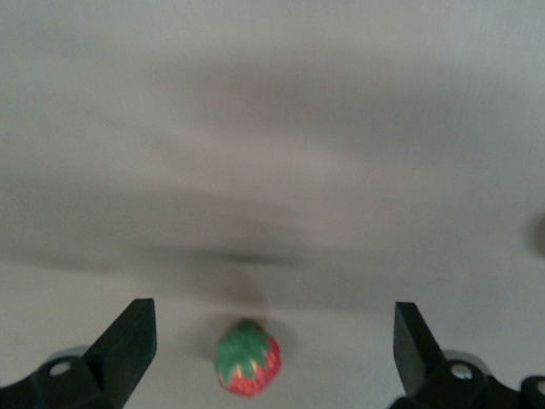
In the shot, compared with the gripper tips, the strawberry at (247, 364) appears lower.
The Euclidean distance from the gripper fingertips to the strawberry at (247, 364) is 0.045 metres.
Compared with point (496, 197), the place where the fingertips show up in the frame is lower.
